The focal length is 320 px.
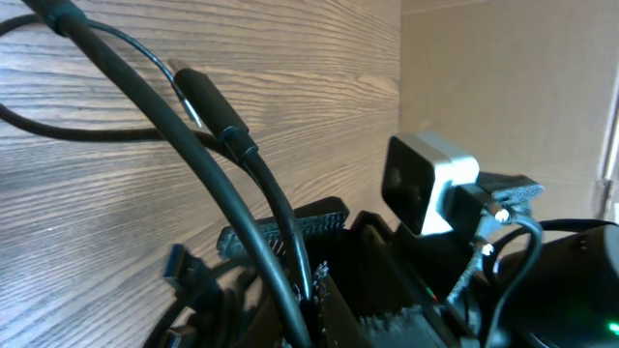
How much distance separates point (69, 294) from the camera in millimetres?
235

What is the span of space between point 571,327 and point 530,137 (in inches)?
25.96

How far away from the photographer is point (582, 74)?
61.7cm

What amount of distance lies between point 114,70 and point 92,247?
22.9cm

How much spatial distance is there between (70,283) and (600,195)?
2.906 feet

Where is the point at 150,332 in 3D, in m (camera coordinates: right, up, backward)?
(-0.151, -0.148, -0.293)

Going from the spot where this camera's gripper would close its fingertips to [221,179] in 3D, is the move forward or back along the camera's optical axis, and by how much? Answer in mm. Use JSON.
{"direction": "back", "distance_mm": 25}

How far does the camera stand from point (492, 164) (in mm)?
743

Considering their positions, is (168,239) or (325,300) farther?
(168,239)

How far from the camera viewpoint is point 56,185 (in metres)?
0.22

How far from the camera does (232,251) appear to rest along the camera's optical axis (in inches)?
6.79

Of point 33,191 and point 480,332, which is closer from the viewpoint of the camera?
point 480,332

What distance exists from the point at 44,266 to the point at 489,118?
2.664 ft

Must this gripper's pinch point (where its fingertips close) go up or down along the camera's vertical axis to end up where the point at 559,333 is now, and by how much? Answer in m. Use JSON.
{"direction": "down", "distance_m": 0.050}

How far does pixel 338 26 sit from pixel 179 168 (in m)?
0.38

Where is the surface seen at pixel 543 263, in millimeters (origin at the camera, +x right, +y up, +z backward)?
(125, -48, -167)

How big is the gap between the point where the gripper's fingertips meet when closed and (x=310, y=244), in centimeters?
9.2

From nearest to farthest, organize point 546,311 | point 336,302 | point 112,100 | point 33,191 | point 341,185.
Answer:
1. point 336,302
2. point 546,311
3. point 33,191
4. point 112,100
5. point 341,185

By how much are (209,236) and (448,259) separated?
0.856 feet

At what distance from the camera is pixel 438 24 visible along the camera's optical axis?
0.74 meters

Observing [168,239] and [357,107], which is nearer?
[168,239]

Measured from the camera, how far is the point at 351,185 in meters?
0.63

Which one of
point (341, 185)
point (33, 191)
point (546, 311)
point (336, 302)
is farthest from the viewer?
point (341, 185)

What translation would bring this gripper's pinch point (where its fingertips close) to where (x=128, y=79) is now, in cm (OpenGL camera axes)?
(-4.1, 5.6, 2.3)

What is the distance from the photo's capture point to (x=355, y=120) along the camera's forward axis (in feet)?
2.03

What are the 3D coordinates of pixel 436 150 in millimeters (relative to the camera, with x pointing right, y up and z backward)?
(59, 11, -147)

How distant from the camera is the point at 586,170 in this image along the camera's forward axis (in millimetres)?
648
